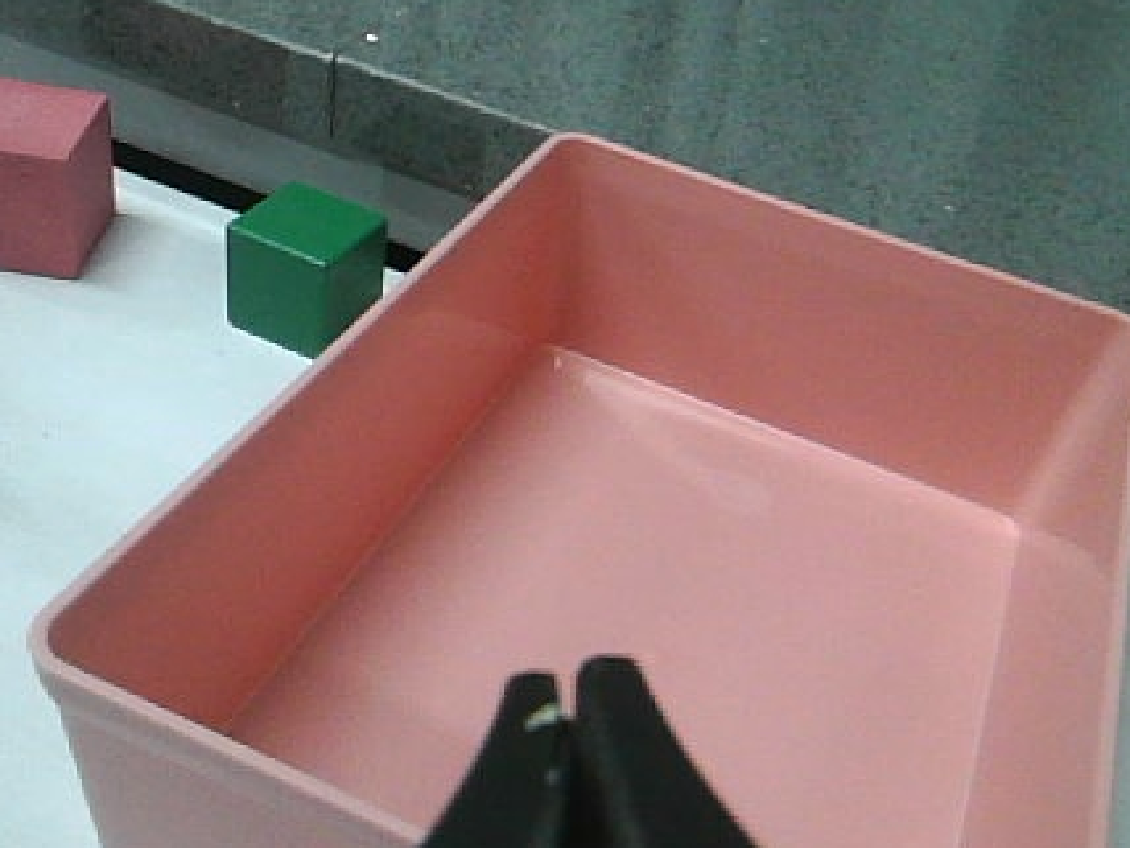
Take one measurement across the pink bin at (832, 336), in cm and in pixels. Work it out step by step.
Real span: about 25.7 cm
Edges: (144, 519), (1123, 645)
Apparent span = sqrt((1123 - 144)^2 + (645 - 519)^2) = 987 px
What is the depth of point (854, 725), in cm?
43.8
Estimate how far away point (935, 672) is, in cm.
46.3
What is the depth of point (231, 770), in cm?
28.1
